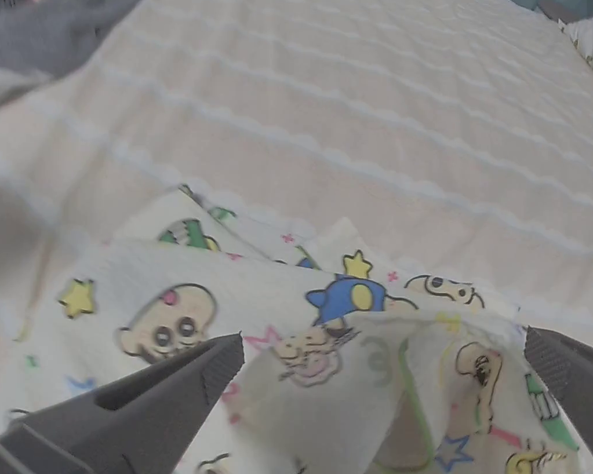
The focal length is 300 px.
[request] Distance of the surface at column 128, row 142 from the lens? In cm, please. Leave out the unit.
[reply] 24.4
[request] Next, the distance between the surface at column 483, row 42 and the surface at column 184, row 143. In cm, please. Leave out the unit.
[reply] 54.0
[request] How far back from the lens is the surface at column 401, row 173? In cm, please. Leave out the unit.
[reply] 24.6
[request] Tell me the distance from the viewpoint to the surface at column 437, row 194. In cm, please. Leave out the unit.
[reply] 23.6
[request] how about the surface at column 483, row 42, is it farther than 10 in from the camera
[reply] Yes.
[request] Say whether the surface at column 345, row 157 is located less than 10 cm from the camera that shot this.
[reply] No.
